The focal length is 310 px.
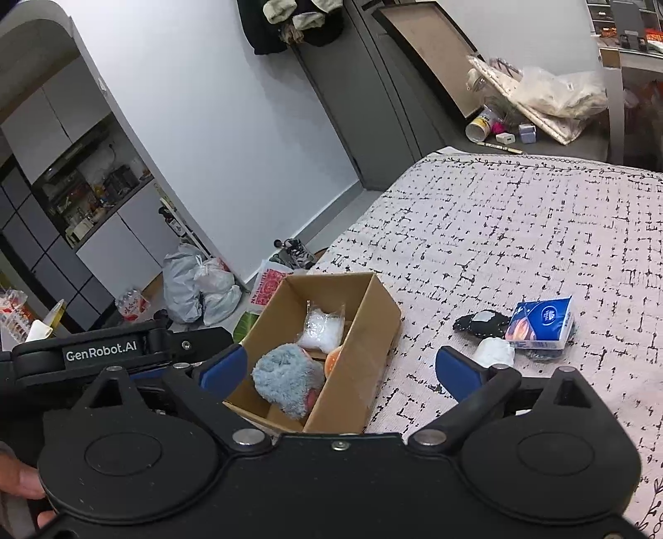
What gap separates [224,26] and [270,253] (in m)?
1.199

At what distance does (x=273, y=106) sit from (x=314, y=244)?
0.751m

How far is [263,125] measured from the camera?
1.357 meters

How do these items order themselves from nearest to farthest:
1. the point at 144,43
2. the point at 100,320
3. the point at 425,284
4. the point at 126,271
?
the point at 425,284
the point at 144,43
the point at 126,271
the point at 100,320

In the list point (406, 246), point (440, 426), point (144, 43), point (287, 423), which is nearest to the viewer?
point (440, 426)

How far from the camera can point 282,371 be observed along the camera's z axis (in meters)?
0.344

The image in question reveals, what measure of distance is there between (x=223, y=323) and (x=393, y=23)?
4.721 ft

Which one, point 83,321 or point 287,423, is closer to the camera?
point 287,423

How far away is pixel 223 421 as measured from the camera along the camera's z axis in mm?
60

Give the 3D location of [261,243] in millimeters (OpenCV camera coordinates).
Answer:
(-395, -146, 1513)

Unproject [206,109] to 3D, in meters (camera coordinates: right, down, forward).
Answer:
(-0.599, -0.733, 1.159)

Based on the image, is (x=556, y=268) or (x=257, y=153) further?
(x=257, y=153)

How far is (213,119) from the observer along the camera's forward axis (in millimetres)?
1195

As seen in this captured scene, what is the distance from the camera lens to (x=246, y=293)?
1526mm

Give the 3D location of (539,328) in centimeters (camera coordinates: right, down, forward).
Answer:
(19.3, 5.4, 25.1)

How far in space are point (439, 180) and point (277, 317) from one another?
43.7cm

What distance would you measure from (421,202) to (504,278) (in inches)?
10.27

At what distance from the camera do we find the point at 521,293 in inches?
13.04

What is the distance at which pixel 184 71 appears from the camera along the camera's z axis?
1.027 m

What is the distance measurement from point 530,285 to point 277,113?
1434 mm

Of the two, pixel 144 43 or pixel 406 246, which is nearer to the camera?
pixel 406 246

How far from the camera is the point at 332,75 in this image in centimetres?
132.6

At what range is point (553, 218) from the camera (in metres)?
0.390
